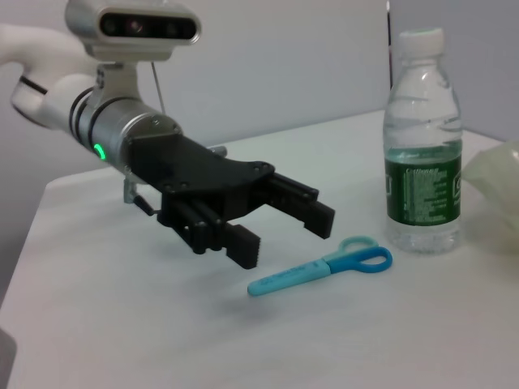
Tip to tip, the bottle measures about 17.3 cm.
